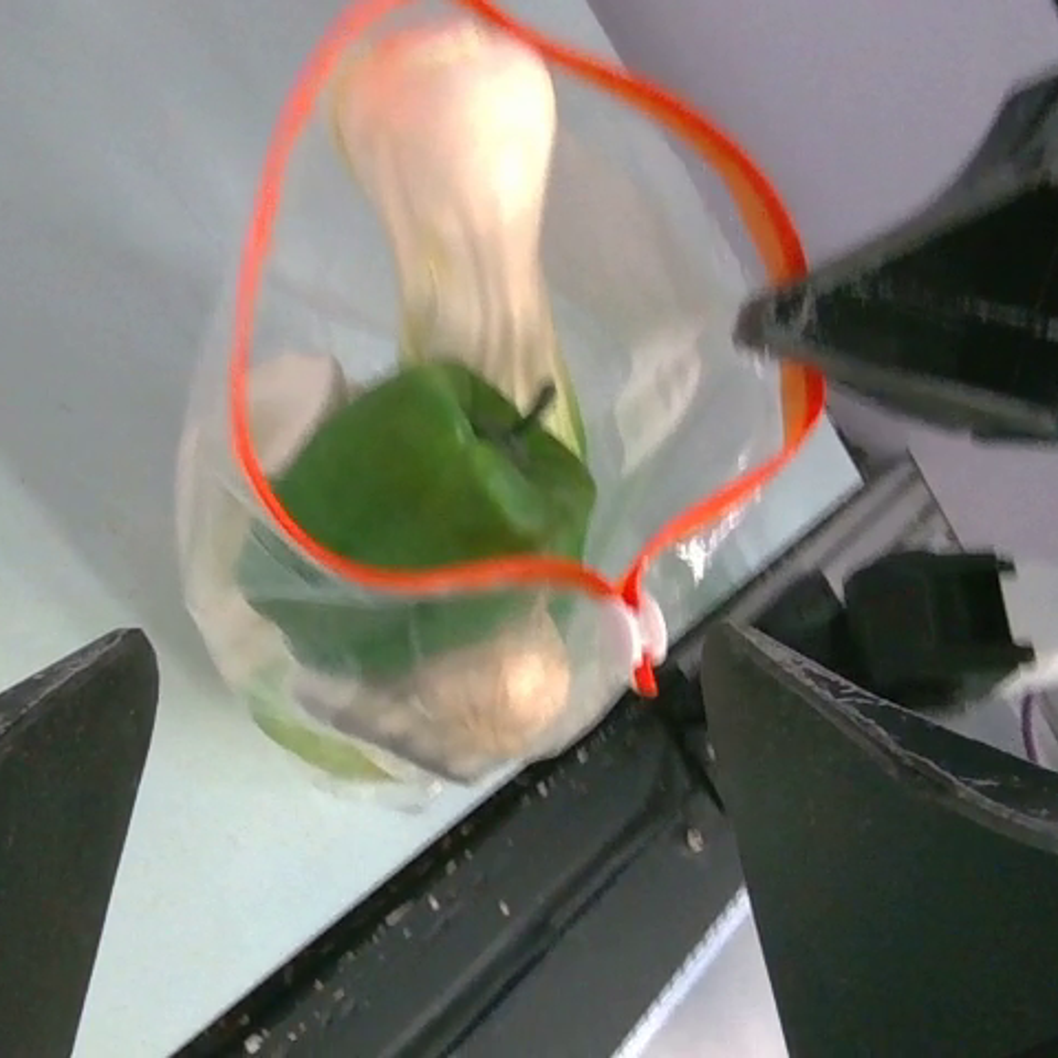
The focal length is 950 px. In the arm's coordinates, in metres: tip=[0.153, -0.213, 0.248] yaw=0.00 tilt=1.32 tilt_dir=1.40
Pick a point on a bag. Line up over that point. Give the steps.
Bag: at (490, 435)
Where the gripper would land: (53, 808)
Gap right in the picture ~ 0.044 m
Gap up in the picture ~ 0.069 m
Picture right, in the arm's axes = (cos(yaw), sin(yaw)) = (cos(0.00), sin(0.00)) = (1.000, 0.000)
Picture up, in the arm's axes = (-sin(yaw), cos(yaw)) = (0.000, 1.000)
Move = gap right * picture right + gap up * picture up = 0.044 * (1.000, 0.000) + 0.069 * (0.000, 1.000) = (0.044, 0.069) m
New position = tip + move = (0.153, -0.213) + (0.044, 0.069) = (0.197, -0.144) m
Distance to move = sqrt(0.044**2 + 0.069**2) = 0.082 m
Lined up before the move (within 0.02 m)? 0.082 >= 0.02, so no
